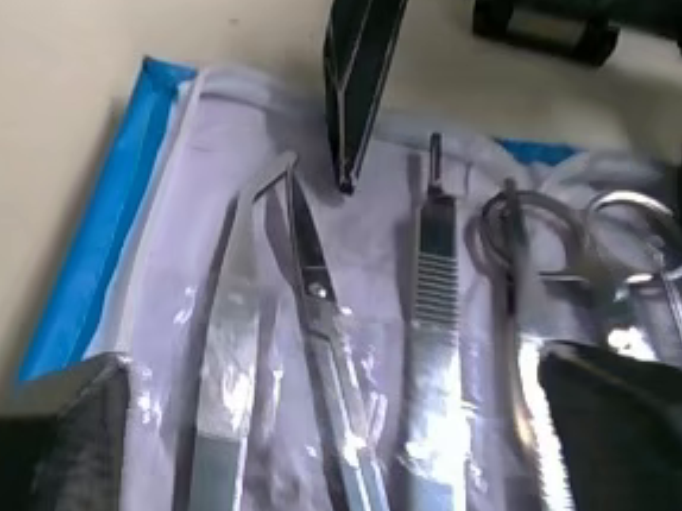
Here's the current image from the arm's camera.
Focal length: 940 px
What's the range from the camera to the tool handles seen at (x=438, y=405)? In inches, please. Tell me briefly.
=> The tool handles seen at (x=438, y=405) sits 6.5 in from the camera.
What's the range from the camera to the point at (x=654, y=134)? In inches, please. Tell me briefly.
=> The point at (x=654, y=134) sits 9.4 in from the camera.
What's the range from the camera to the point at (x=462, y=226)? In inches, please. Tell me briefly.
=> The point at (x=462, y=226) sits 7.9 in from the camera.
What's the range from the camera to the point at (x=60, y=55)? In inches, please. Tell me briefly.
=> The point at (x=60, y=55) sits 9.1 in from the camera.
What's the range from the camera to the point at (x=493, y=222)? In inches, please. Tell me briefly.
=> The point at (x=493, y=222) sits 8.0 in from the camera.
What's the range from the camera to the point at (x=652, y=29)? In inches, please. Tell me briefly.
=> The point at (x=652, y=29) sits 9.3 in from the camera.
